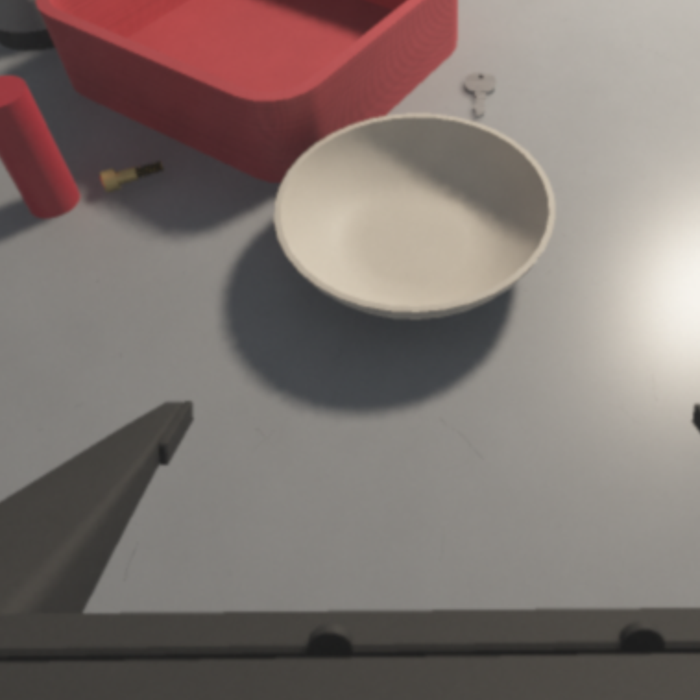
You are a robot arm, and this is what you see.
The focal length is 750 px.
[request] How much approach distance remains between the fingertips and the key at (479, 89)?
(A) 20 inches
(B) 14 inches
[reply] B
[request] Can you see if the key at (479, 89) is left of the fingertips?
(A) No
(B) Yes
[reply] A
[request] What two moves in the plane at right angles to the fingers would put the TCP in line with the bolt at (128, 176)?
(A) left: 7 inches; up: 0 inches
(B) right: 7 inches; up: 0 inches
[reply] A
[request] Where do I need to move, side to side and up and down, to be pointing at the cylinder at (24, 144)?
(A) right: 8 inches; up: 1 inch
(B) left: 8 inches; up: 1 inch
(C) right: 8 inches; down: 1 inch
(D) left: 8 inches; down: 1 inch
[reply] B
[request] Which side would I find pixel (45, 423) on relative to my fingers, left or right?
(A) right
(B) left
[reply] B
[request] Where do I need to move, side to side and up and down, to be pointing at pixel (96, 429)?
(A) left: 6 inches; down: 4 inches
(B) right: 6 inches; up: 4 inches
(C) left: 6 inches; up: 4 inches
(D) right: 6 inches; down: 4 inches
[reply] A
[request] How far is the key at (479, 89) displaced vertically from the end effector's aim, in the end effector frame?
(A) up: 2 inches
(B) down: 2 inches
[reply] A
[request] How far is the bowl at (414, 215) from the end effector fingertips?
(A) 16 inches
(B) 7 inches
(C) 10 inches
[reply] C
